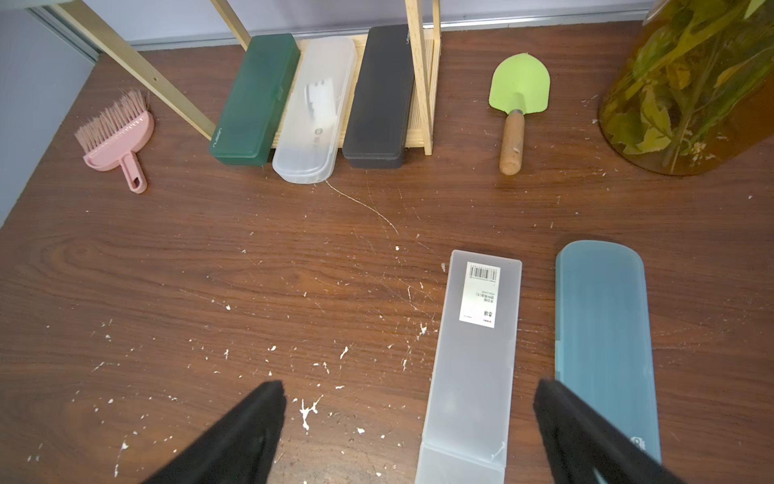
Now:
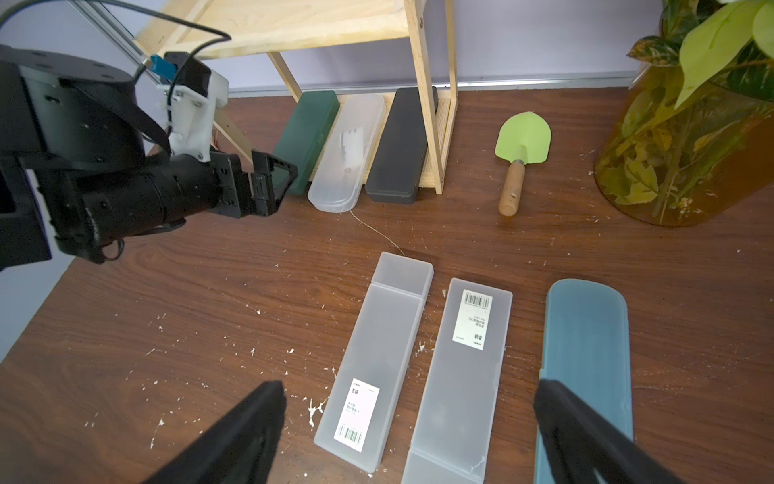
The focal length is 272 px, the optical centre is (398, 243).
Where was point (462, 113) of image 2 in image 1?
[447, 58]
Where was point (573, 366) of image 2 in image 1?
[591, 335]
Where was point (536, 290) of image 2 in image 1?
[544, 255]
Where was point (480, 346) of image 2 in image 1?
[491, 324]
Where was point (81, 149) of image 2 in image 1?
moved
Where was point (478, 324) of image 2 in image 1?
[487, 300]
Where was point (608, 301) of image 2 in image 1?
[624, 260]
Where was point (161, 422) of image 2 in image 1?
[124, 446]
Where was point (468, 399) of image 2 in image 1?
[481, 382]
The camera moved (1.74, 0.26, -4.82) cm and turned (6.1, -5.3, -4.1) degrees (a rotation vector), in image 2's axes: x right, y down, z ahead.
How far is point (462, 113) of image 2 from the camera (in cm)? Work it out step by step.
In image 1: (447, 58)
Lens distortion: small, but non-square pixels can throw off triangulation
Estimated depth ≈ 47.3 cm
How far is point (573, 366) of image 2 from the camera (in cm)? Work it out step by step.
In image 1: (591, 335)
Lens distortion: small, but non-square pixels can throw off triangulation
Estimated depth ≈ 27.0 cm
